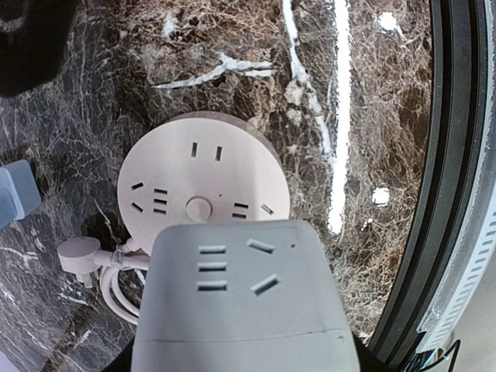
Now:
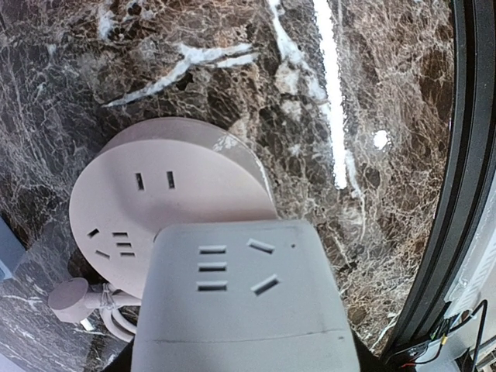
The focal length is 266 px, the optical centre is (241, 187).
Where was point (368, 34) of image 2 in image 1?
[360, 68]
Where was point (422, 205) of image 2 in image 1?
[397, 221]
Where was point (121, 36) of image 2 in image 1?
[179, 38]
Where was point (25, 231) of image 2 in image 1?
[48, 182]
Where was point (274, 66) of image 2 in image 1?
[286, 81]
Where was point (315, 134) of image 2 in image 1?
[310, 139]
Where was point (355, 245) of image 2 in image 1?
[334, 247]
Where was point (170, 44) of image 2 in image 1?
[214, 52]
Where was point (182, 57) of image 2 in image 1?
[221, 63]
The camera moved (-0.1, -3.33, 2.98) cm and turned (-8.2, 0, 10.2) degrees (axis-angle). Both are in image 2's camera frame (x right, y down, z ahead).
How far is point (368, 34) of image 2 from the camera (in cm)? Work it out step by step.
Match in image 1: (360, 68)
Lens distortion: too large to triangulate
Estimated depth ≈ 9.7 cm
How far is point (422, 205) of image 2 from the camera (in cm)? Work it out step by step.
Match in image 1: (397, 221)
Lens distortion: too large to triangulate
Estimated depth ≈ 14.8 cm
